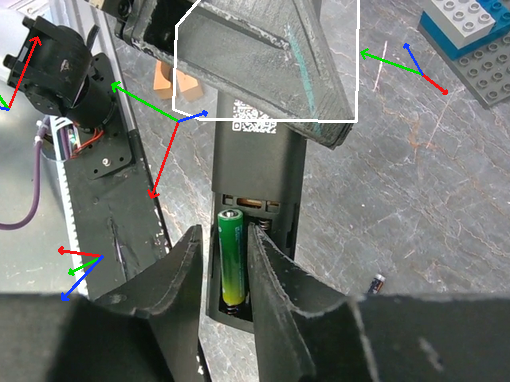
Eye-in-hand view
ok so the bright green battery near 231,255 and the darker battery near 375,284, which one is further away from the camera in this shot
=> Of the bright green battery near 231,255 and the darker battery near 375,284, the one with the larger depth is the darker battery.
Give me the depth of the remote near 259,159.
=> The remote near 259,159 lies at roughly 13.7 centimeters from the camera.
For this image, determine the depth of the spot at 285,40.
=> The distance between the lens and the spot at 285,40 is 12.2 centimeters.
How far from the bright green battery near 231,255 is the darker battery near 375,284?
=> Straight-line distance, the darker battery near 375,284 to the bright green battery near 231,255: 25.2 centimeters.
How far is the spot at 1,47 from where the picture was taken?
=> The camera sees the spot at 1,47 at a depth of 32.0 centimeters.
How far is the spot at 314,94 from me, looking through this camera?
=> From the viewpoint of this photo, the spot at 314,94 is 12.2 centimeters away.
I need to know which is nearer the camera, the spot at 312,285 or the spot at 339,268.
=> Comparing the spot at 312,285 and the spot at 339,268, the smaller distance from the camera belongs to the spot at 312,285.
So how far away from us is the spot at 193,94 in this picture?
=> The spot at 193,94 appears at a camera distance of 45.0 centimeters.
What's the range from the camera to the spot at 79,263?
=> From the lens, the spot at 79,263 is about 41.9 centimeters away.
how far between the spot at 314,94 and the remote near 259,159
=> A string stretched from the spot at 314,94 to the remote near 259,159 would measure 3.2 centimeters.
